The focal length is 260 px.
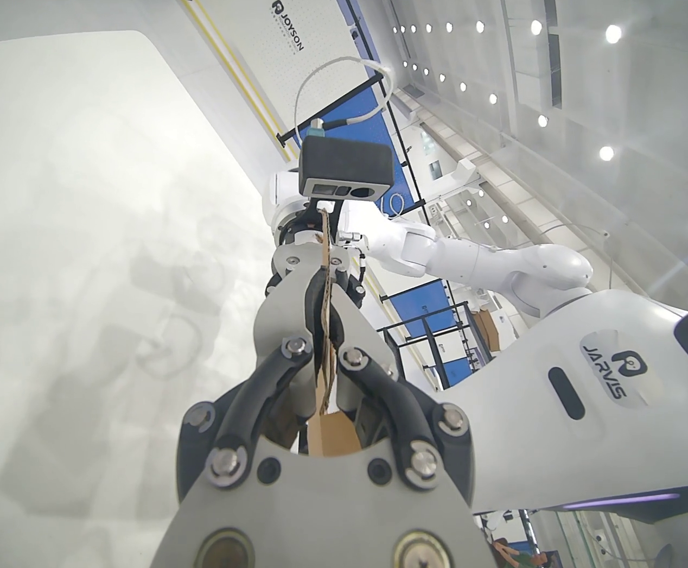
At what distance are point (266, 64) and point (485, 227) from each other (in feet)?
16.861

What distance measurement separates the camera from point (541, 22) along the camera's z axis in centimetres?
320.5

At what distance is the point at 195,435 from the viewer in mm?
65

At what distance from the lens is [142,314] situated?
257 mm

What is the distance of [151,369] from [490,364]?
0.522 metres

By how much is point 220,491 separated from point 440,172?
670.4 centimetres

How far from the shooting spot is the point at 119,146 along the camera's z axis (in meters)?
0.291

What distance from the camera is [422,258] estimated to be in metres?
0.549

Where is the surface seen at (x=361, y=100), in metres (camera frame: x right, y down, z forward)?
(0.171, -1.747, 2.460)

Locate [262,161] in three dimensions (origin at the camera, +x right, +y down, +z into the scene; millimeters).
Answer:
(-709, -1077, 2227)

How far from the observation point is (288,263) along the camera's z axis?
0.735ft

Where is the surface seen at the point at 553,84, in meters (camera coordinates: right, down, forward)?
(3.033, -2.881, 3.647)

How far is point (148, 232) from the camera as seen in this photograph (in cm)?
29.7

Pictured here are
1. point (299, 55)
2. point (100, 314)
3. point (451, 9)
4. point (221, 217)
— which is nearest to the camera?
point (100, 314)

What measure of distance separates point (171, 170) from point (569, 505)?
742 mm

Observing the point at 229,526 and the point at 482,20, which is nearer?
the point at 229,526

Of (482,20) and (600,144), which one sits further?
(482,20)

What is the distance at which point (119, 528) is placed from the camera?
170mm

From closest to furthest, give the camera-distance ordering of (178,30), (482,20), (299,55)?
(178,30) < (299,55) < (482,20)

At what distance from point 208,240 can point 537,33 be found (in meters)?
5.297

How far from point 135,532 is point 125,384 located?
123 millimetres

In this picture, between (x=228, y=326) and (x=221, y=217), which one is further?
(x=221, y=217)

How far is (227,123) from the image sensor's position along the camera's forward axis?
6.195ft
